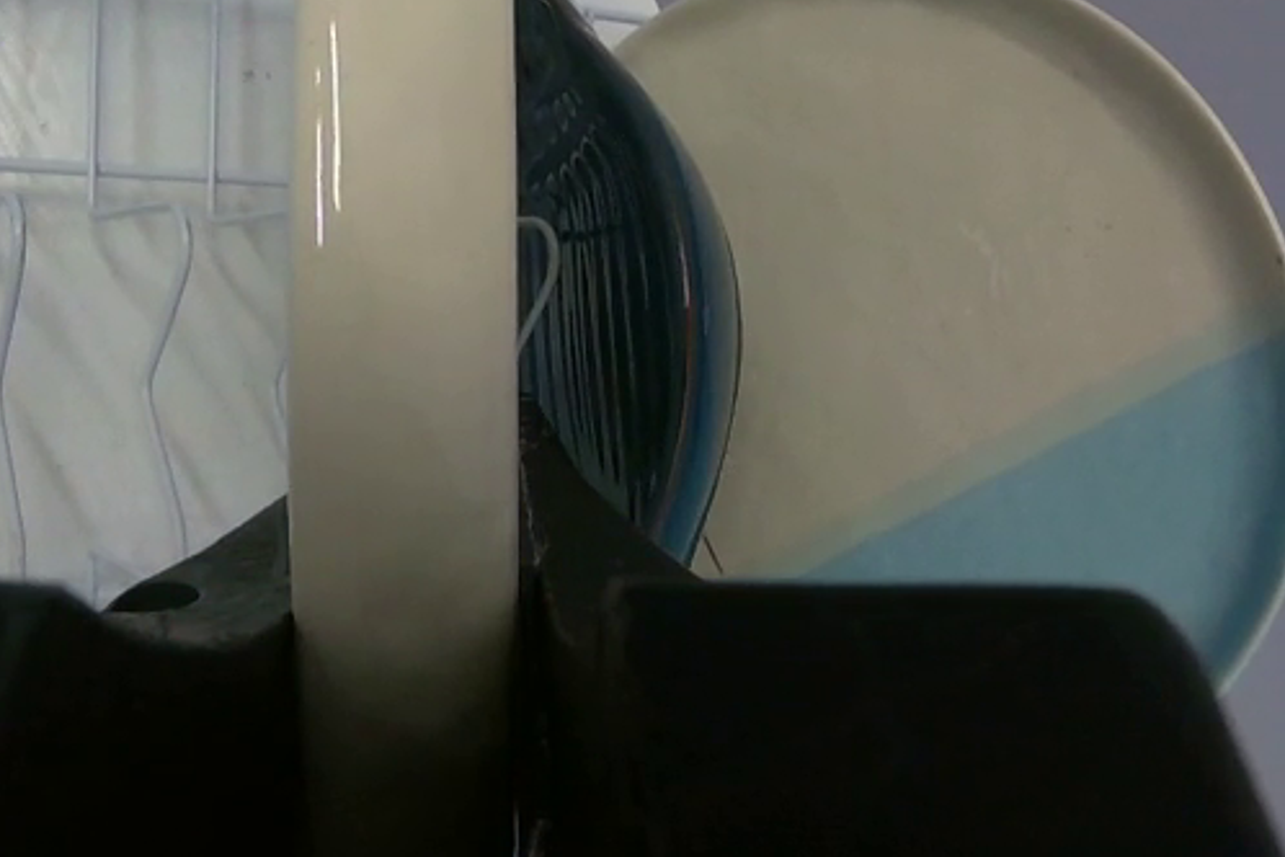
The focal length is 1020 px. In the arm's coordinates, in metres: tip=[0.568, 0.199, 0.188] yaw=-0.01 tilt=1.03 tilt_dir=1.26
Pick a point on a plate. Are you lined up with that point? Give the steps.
Plate: at (1023, 287)
Going straight down, the gripper lands at: (243, 390)
Error right in the image ≈ 0.130 m
Error up in the image ≈ 0.023 m
Image right, in the arm's axes = (cos(yaw), sin(yaw)) = (cos(-0.01), sin(-0.01)) = (1.000, -0.010)
Image up, in the arm's axes = (-sin(yaw), cos(yaw)) = (0.010, 1.000)
Move = error right · image right + error up · image up = 0.130 · (1.000, -0.010) + 0.023 · (0.010, 1.000) = (0.130, 0.022) m
Goal = tip + move = (0.568, 0.199) + (0.130, 0.022) = (0.698, 0.221) m
Length of the move = √(0.130² + 0.022²) = 0.132 m
Lined up (within 0.02 m)? 0.132 ≥ 0.02, so no
